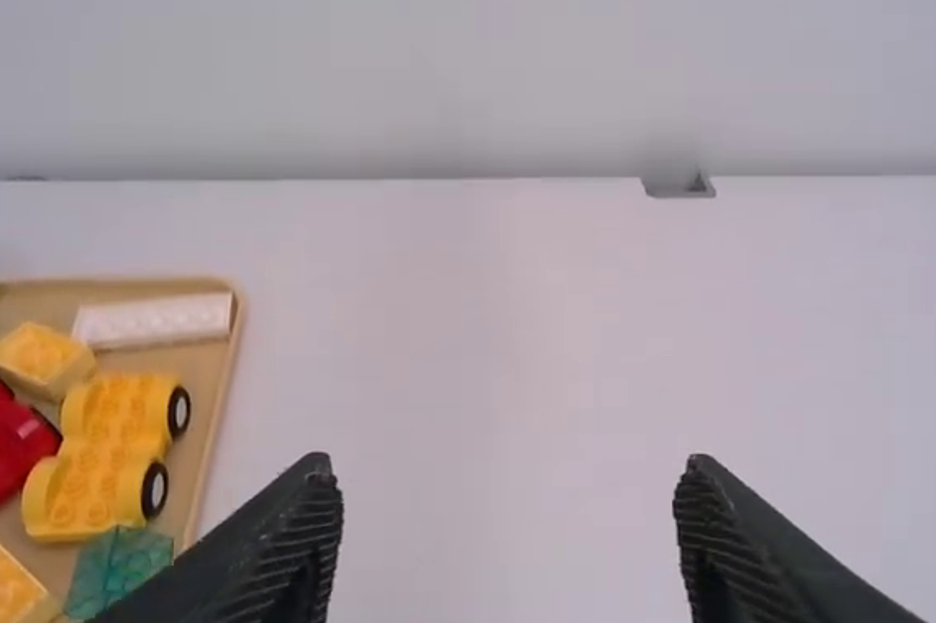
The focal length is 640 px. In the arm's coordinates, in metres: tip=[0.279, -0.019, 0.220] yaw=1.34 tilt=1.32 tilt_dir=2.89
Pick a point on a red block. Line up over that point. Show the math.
Red block: pixel (2, 436)
Where the gripper would land: below the picture
Offset right in the picture ≈ -0.256 m
Offset up in the picture ≈ 0.147 m
Picture right, in the arm's axes = (cos(yaw), sin(yaw)) = (cos(1.34), sin(1.34)) = (0.229, 0.973)
Picture up, in the arm's axes = (-sin(yaw), cos(yaw)) = (-0.973, 0.229)
Move = offset right · picture right + offset up · picture up = -0.256 · (0.229, 0.973) + 0.147 · (-0.973, 0.229) = (-0.202, -0.215) m
Target = tip + move = (0.279, -0.019) + (-0.202, -0.215) = (0.077, -0.234) m
Length of the move = √((-0.202)² + (-0.215)²) = 0.295 m
Lined up to begin with (within 0.02 m)? 0.295 ≥ 0.02, so no
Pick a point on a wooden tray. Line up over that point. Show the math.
Wooden tray: pixel (207, 384)
Where the gripper would land: below the picture
Offset right in the picture ≈ -0.172 m
Offset up in the picture ≈ 0.203 m
Picture right, in the arm's axes = (cos(yaw), sin(yaw)) = (cos(1.34), sin(1.34)) = (0.229, 0.973)
Picture up, in the arm's axes = (-sin(yaw), cos(yaw)) = (-0.973, 0.229)
Move = offset right · picture right + offset up · picture up = -0.172 · (0.229, 0.973) + 0.203 · (-0.973, 0.229) = (-0.237, -0.121) m
Target = tip + move = (0.279, -0.019) + (-0.237, -0.121) = (0.042, -0.140) m
Length of the move = √((-0.237)² + (-0.121)²) = 0.266 m
Lined up to begin with (within 0.02 m)? 0.266 ≥ 0.02, so no
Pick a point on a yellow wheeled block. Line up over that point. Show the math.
Yellow wheeled block: pixel (122, 433)
Where the gripper would land: below the picture
Offset right in the picture ≈ -0.196 m
Offset up in the picture ≈ 0.152 m
Picture right, in the arm's axes = (cos(yaw), sin(yaw)) = (cos(1.34), sin(1.34)) = (0.229, 0.973)
Picture up, in the arm's axes = (-sin(yaw), cos(yaw)) = (-0.973, 0.229)
Move = offset right · picture right + offset up · picture up = -0.196 · (0.229, 0.973) + 0.152 · (-0.973, 0.229) = (-0.193, -0.156) m
Target = tip + move = (0.279, -0.019) + (-0.193, -0.156) = (0.086, -0.175) m
Length of the move = √((-0.193)² + (-0.156)²) = 0.248 m
Lined up to begin with (within 0.02 m)? 0.248 ≥ 0.02, so no
